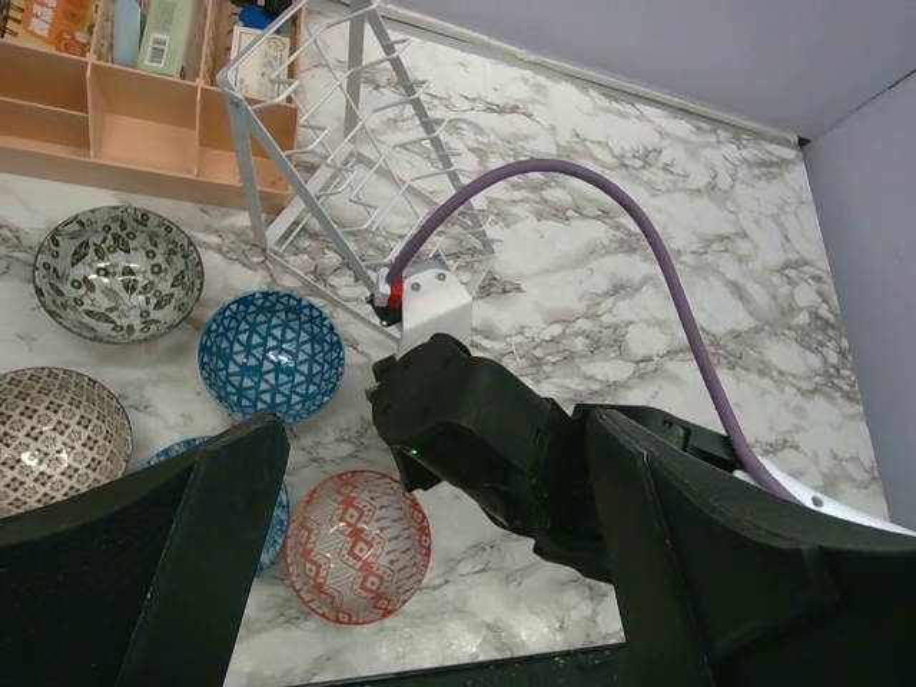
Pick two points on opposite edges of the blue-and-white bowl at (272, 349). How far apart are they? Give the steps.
Real size ≈ 11.6 cm
Opposite edges: (198, 357), (344, 357)
Size in pixels = 344 - 198 = 146 px
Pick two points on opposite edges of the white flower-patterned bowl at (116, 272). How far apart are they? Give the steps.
Real size ≈ 11.1 cm
Opposite edges: (118, 206), (118, 342)
Size in pixels = 342 - 206 = 136 px
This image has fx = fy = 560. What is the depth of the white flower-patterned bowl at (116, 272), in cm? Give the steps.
Distance from the camera = focal length × real size / size in pixels = 560 × 11.1 / 136 = 45.7 cm
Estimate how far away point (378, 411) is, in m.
0.285
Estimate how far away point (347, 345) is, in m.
0.550
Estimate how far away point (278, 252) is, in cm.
54.3
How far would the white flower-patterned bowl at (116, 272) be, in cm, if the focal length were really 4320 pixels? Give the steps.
Distance from the camera = focal length × real size / size in pixels = 4320 × 11.1 / 136 = 352.6 cm
